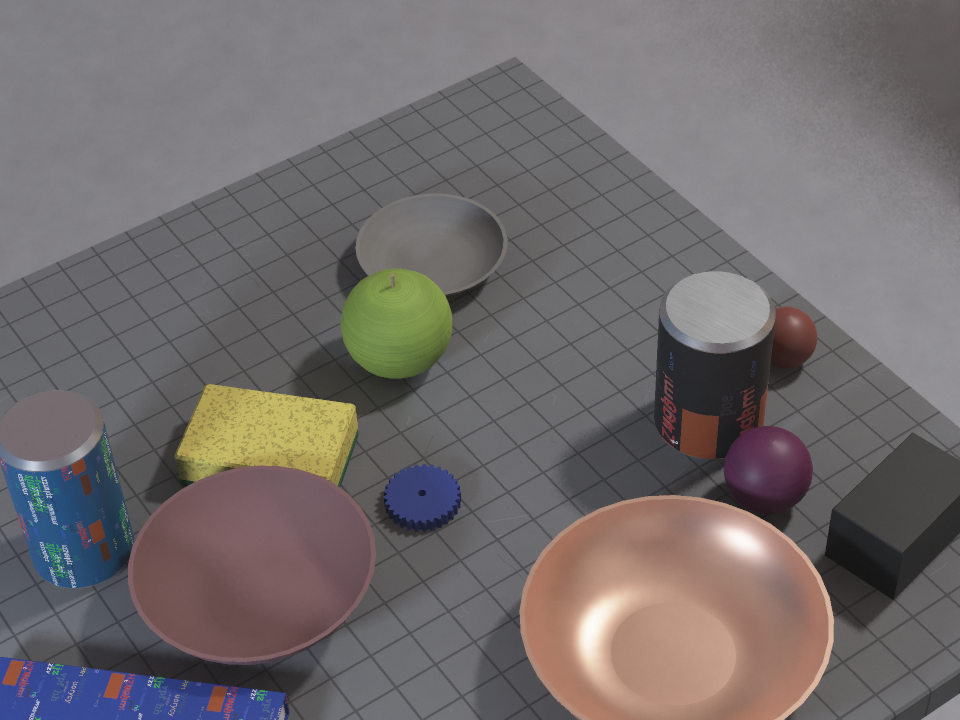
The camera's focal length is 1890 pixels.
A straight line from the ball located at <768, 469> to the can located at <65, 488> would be 0.434 metres long.
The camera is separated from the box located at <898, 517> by 1.162 metres.
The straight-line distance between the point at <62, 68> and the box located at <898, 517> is 1.970 metres.
